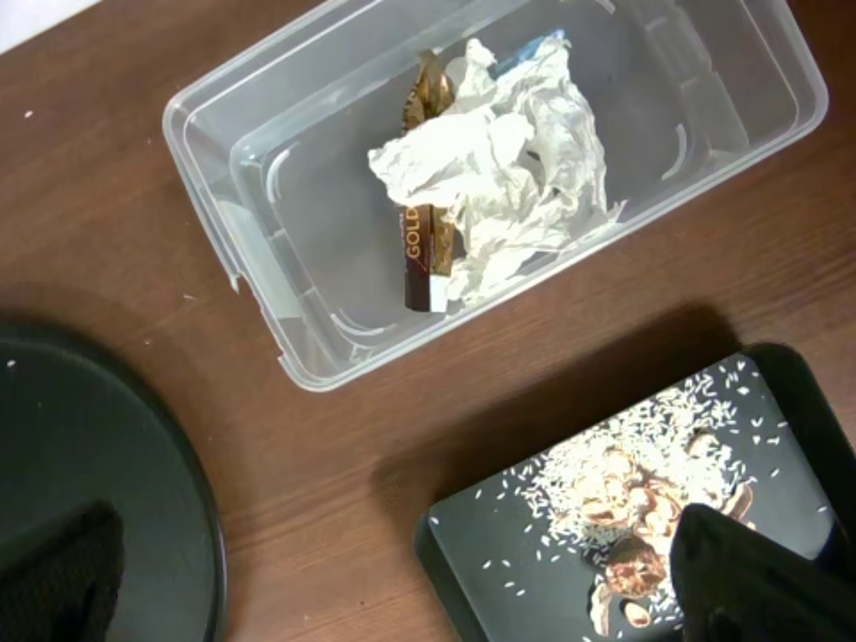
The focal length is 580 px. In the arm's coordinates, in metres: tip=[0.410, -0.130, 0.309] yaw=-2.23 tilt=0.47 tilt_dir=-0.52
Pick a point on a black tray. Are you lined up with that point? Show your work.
Black tray: at (840, 535)
Spot straight below the gripper: (428, 385)
Gap right in the image: about 0.275 m
Gap up in the image: about -0.100 m
Image right, in the arm's axes = (cos(yaw), sin(yaw)) = (cos(-2.23), sin(-2.23)) = (-0.612, -0.790)
Image up, in the arm's axes = (-sin(yaw), cos(yaw)) = (0.790, -0.612)
Move = gap right * image right + gap up * image up = 0.275 * (-0.612, -0.790) + (-0.100) * (0.790, -0.612) = (-0.247, -0.156) m
New position = tip + move = (0.410, -0.130) + (-0.247, -0.156) = (0.163, -0.286) m
Distance to move = sqrt((-0.247)^2 + (-0.156)^2) = 0.292 m
Lined up (within 0.02 m)? 0.292 >= 0.02, so no
